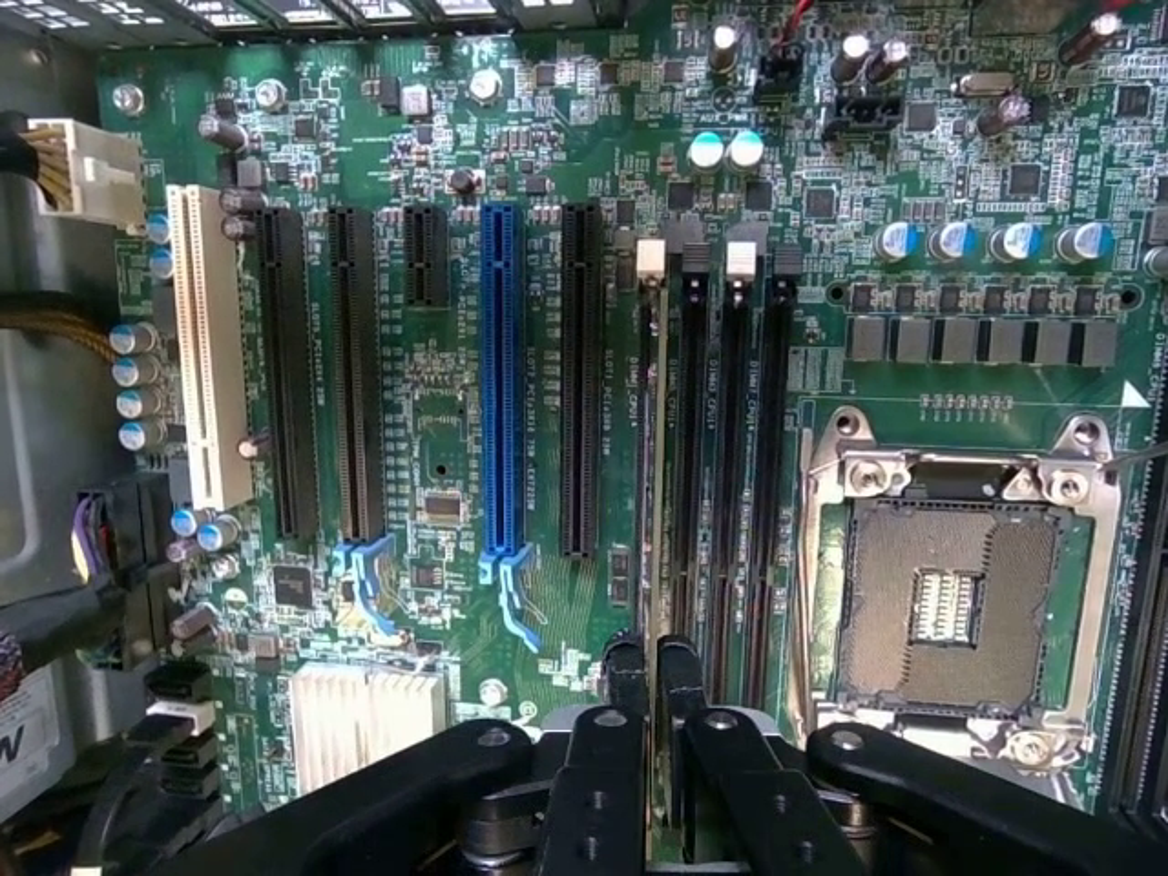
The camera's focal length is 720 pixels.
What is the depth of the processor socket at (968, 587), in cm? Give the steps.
Real size ≈ 7.7 cm
Edge pixels: (797, 575), (1106, 597)
Size in pixels = sqrt((1106 - 797)^2 + (597 - 575)^2) = 310 px
Depth = focal length * real size / size in pixels = 720 * 7.7 / 310 = 17.9 cm
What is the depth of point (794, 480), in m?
0.18
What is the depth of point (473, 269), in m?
0.19
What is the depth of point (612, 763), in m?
0.09
